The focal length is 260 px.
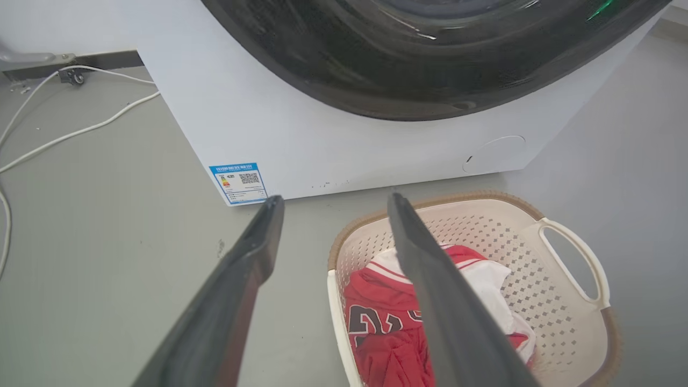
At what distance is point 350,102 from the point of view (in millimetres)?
302

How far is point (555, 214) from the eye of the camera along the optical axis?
53.1cm

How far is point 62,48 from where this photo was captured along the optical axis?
0.74 m

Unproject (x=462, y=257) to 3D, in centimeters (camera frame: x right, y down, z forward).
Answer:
(18.8, 11.4, 41.2)

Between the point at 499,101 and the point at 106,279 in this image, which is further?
the point at 106,279

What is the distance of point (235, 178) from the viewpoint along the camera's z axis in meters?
0.43

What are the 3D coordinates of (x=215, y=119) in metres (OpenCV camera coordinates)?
(-0.159, -0.082, 0.327)

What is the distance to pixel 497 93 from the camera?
327 mm

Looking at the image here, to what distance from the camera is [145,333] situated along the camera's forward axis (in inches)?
15.50

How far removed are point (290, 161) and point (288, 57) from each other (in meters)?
0.19

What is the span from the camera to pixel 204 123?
1.083 feet

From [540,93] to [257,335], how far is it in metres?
0.56

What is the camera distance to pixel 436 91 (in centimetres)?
31.9

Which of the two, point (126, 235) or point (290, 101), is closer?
point (290, 101)

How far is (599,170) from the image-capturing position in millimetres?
609

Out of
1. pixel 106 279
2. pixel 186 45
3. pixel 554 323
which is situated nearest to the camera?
pixel 186 45

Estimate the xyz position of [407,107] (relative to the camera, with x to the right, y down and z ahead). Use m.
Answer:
(0.079, -0.095, 0.325)

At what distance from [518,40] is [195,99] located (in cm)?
37.1

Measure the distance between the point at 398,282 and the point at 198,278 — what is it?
1.096 feet

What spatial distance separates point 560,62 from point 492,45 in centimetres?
8.9

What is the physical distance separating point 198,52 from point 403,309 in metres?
0.40

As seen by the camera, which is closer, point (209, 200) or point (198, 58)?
point (198, 58)

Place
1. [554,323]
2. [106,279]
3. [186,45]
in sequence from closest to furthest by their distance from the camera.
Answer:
1. [186,45]
2. [554,323]
3. [106,279]
